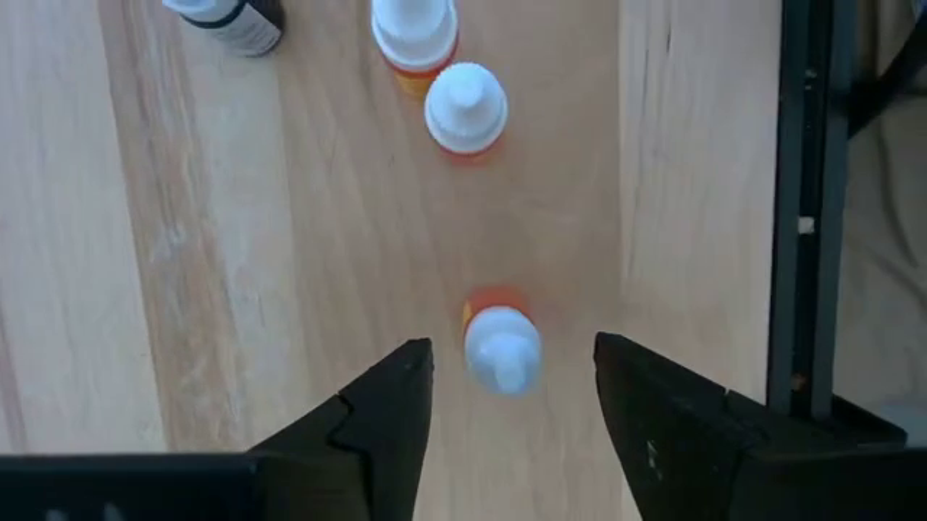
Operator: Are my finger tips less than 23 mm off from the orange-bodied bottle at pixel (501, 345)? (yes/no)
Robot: Yes
